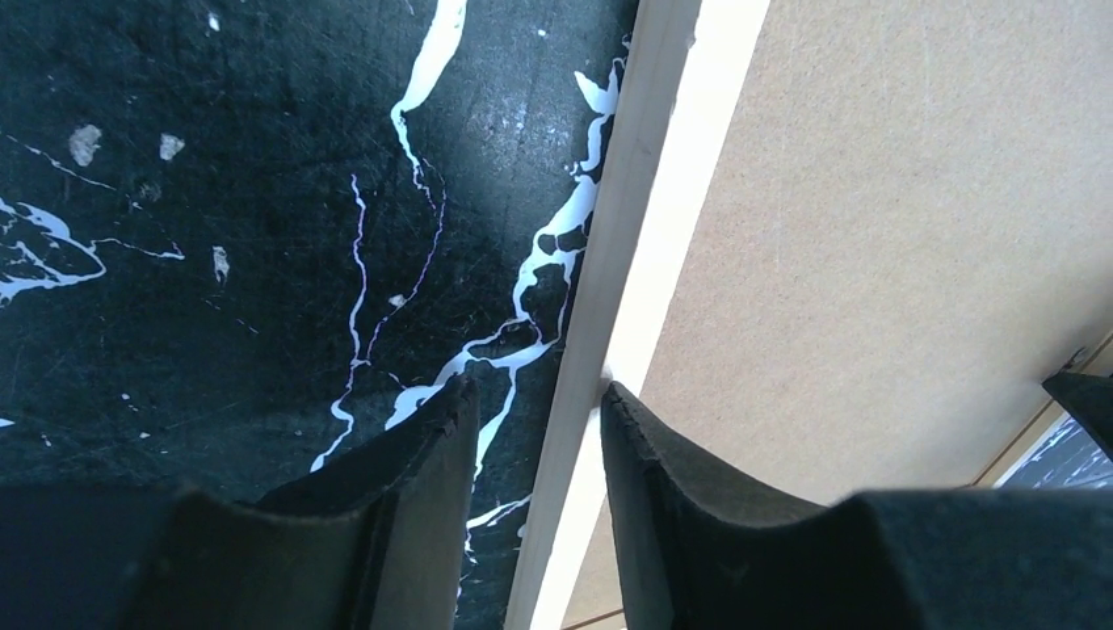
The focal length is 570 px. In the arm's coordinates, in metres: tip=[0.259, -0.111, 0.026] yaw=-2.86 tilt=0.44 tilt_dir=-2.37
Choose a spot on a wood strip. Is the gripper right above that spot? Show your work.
Wood strip: pixel (693, 36)
Spot straight below the gripper: (519, 356)
Offset right in the picture ≈ 0.029 m
Offset up in the picture ≈ 0.084 m
Picture right, in the arm's axes = (cos(yaw), sin(yaw)) = (cos(-2.86), sin(-2.86)) = (-0.961, -0.278)
Picture up, in the arm's axes = (-sin(yaw), cos(yaw)) = (0.278, -0.961)
Move = offset right × picture right + offset up × picture up = 0.029 × (-0.961, -0.278) + 0.084 × (0.278, -0.961) = (-0.005, -0.089) m
Target = tip + move = (0.259, -0.111) + (-0.005, -0.089) = (0.254, -0.200) m
Distance to move = √((-0.005)² + (-0.089)²) = 0.089 m
Lined up (within 0.02 m)? 0.089 ≥ 0.02, so no
